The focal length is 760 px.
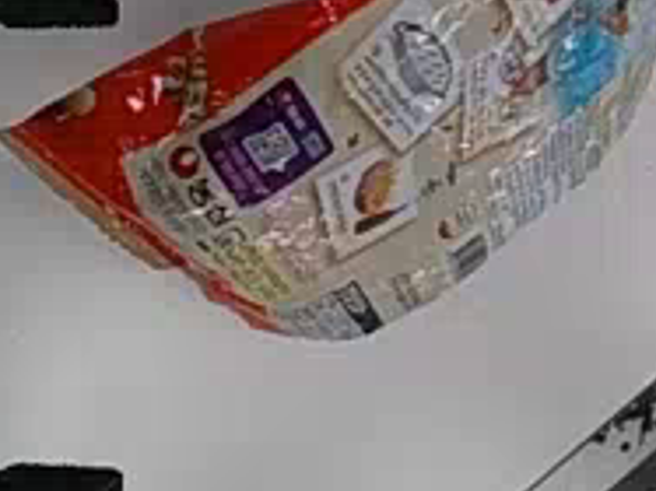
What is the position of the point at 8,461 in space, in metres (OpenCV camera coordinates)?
(-0.129, 0.088, 0.322)

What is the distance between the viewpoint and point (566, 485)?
2393mm

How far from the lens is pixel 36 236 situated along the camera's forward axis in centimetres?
26.9

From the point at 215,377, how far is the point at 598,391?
280 millimetres

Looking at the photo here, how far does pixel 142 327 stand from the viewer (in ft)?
1.017

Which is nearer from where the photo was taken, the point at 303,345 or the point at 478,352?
the point at 303,345

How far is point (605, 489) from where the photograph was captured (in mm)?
2536

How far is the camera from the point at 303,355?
35.8cm

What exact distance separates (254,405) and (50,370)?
0.097m

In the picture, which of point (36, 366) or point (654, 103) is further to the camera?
point (654, 103)

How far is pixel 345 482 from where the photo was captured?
433mm

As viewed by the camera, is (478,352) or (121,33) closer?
(121,33)

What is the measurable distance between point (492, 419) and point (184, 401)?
0.671 ft

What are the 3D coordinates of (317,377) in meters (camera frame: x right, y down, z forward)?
(-0.004, 0.064, 0.371)

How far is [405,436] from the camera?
0.431m

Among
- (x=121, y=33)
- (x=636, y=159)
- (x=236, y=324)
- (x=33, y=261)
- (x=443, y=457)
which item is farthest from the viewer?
(x=443, y=457)

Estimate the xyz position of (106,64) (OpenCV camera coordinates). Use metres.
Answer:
(-0.069, -0.057, 0.246)

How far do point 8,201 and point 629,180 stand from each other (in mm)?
289

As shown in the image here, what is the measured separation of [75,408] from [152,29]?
0.161m

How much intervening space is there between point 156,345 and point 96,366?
0.024m

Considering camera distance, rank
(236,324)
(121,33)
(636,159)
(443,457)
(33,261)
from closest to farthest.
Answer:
(121,33)
(33,261)
(236,324)
(636,159)
(443,457)

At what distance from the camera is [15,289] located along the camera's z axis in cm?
27.8

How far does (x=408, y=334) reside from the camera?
380 millimetres
